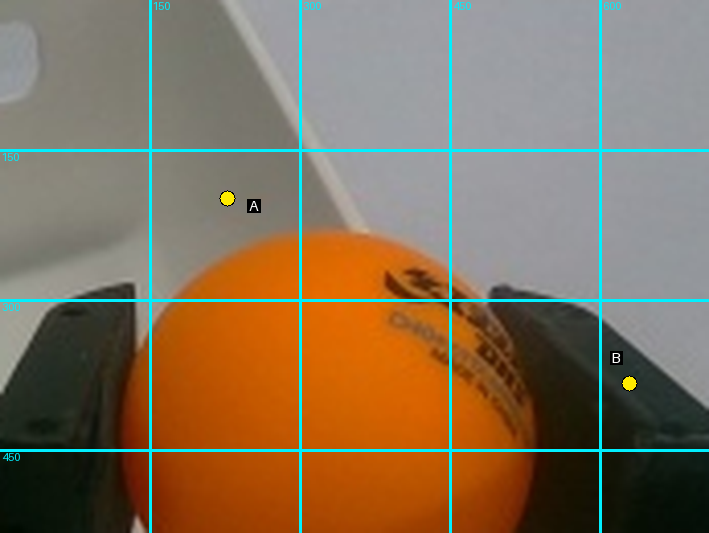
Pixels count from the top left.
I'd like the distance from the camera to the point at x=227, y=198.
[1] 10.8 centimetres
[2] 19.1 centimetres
2
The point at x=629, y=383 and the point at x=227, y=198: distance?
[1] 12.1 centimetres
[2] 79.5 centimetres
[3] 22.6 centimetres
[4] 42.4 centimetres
1
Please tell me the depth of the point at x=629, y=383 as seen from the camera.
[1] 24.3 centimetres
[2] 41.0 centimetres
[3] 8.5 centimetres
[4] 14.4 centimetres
3
